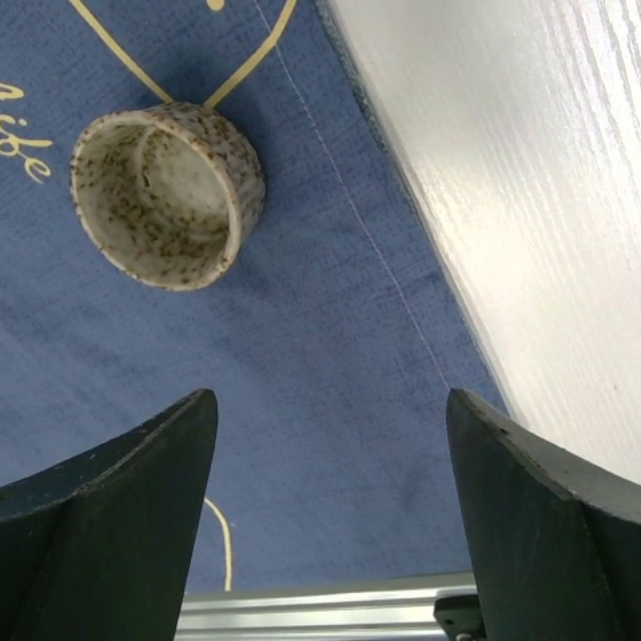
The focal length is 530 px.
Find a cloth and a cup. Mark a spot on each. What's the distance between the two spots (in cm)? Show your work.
Cloth: at (318, 307), depth ≈ 25.0 cm
Cup: at (167, 196), depth ≈ 23.5 cm
Offset in the image plane ≈ 8.4 cm
Depth offset = 25.0 - 23.5 = 1.5 cm
Distance = sqrt(offset in the image plane^2 + depth offset^2) = sqrt(8.4^2 + 1.5^2) = 8.5 cm
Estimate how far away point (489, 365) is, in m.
0.250
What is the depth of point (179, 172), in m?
0.227
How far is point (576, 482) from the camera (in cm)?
8.3
